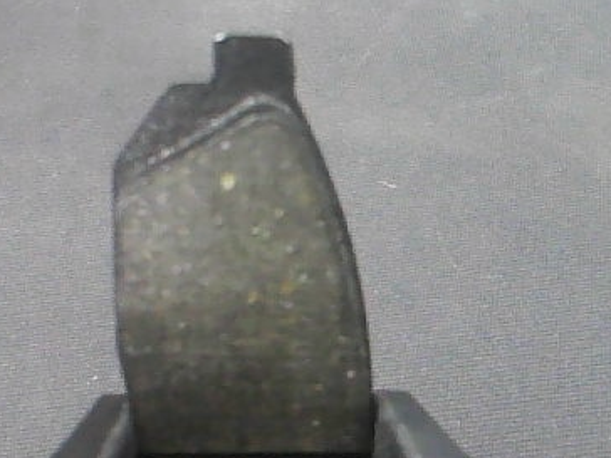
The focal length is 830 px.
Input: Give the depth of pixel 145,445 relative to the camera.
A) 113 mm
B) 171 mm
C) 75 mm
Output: A
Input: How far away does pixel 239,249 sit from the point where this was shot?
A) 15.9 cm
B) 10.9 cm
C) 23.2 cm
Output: B
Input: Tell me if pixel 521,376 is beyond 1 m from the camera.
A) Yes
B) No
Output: B
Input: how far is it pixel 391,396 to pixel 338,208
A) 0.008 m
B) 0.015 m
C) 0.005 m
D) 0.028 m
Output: D
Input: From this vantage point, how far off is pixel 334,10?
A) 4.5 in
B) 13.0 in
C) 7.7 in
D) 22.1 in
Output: D
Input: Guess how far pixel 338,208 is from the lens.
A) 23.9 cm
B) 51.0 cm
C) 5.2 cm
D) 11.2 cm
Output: D
